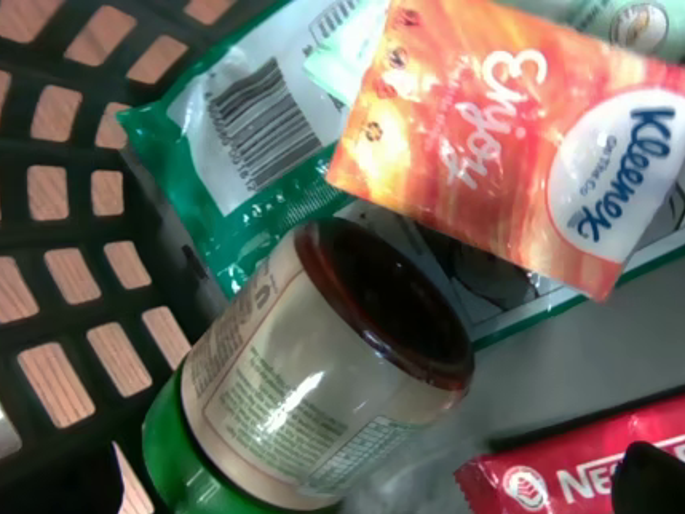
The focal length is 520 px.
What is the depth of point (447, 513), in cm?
18.9
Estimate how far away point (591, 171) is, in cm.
11.3
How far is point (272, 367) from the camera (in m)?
0.126
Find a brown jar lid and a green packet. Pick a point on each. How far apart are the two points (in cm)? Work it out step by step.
Brown jar lid: pixel (382, 296), depth ≈ 13.6 cm
Green packet: pixel (233, 138), depth ≈ 18.1 cm
Gap in the image plane ≈ 7.4 cm
Depth gap = 18.1 - 13.6 = 4.5 cm
Straight-line distance = √(gap in the image plane² + depth gap²) = √(7.4² + 4.5²) = 8.7 cm
